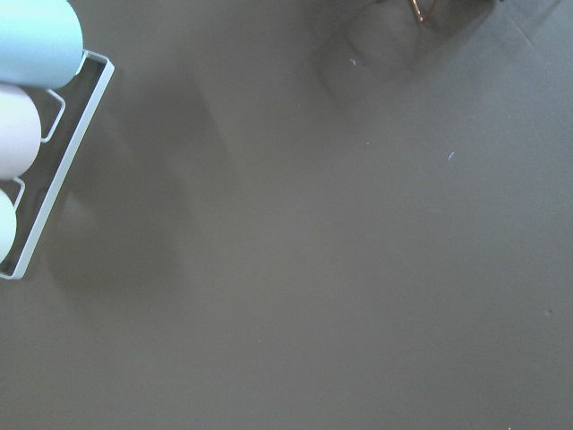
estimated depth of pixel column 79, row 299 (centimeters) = 37.5
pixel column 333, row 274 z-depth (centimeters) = 37.9
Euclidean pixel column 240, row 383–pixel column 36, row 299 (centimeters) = 19.9
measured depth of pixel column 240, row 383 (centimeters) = 36.4
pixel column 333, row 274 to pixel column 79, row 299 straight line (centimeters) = 23.1
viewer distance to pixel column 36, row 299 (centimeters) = 37.5
